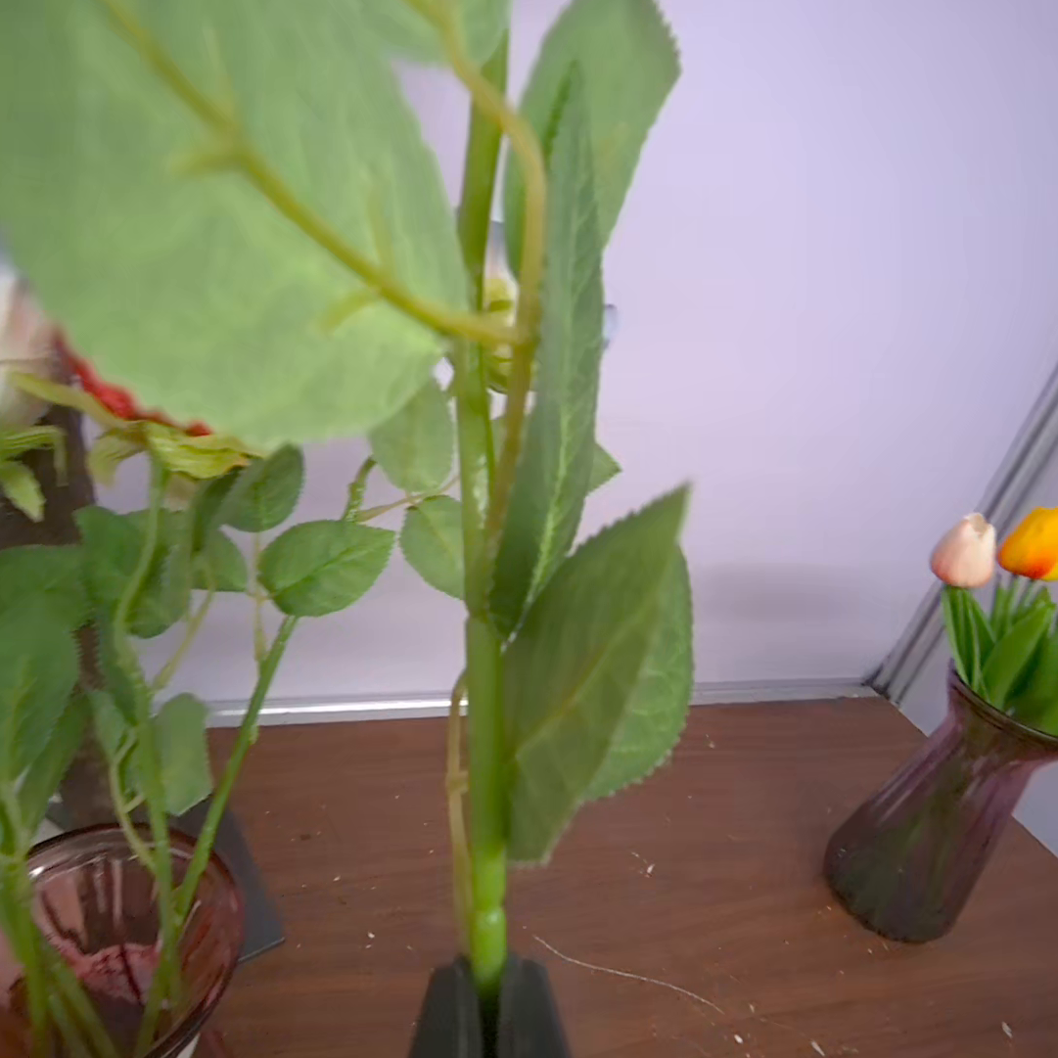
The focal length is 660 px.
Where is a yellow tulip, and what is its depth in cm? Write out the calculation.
Location: (1041, 546)
Opposite edges: (1034, 578), (1041, 508)
Size in the image = sqrt((1041 - 1034)^2 + (578 - 508)^2) = 70 px
Physical size: about 4.6 cm
Depth = focal length * physical size / size in the image = 660 * 4.6 / 70 = 43.4 cm
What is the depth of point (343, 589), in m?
0.25
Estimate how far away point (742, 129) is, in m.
0.50
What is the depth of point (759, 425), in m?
0.65
